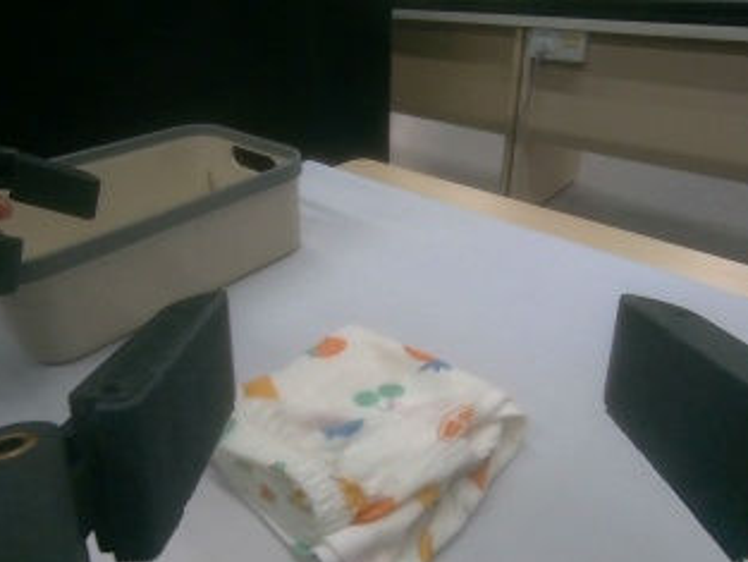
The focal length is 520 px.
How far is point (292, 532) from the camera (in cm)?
24.8
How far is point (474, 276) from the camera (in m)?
0.45
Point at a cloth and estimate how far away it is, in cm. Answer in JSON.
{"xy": [371, 441], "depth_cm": 26.9}
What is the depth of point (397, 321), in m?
0.40
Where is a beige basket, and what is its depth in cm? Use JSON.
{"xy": [194, 223], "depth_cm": 39.4}
